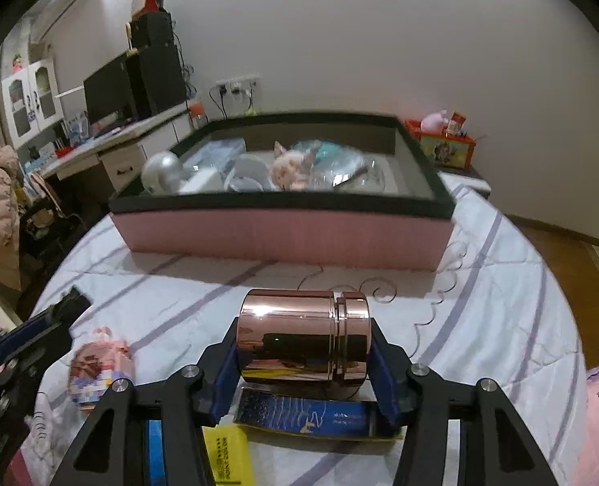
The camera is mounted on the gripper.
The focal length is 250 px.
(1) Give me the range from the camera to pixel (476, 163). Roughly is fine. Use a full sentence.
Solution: The distance from the camera to pixel (476, 163) comes out to 1.12 m.
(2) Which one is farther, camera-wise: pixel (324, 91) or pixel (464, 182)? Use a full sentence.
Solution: Comparing pixel (464, 182) and pixel (324, 91), the more distant object is pixel (324, 91).
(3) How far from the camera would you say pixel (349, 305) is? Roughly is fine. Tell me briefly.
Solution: Pixel (349, 305) appears at a camera distance of 0.09 m.
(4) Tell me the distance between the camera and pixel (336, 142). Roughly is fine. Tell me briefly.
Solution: The camera is separated from pixel (336, 142) by 0.33 m.
